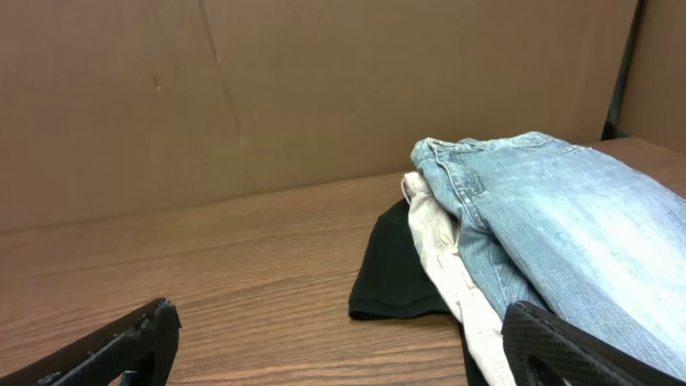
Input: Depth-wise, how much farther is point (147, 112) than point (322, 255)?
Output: By about 114 mm.
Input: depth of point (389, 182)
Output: The camera is 609 mm from point (389, 182).
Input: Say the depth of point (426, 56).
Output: Close to 556 mm.
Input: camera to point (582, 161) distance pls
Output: It's roughly 406 mm from the lens.
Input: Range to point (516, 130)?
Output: It's roughly 639 mm from the lens.
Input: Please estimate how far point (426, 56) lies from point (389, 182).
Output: approx 215 mm
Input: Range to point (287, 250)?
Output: About 464 mm from the camera.
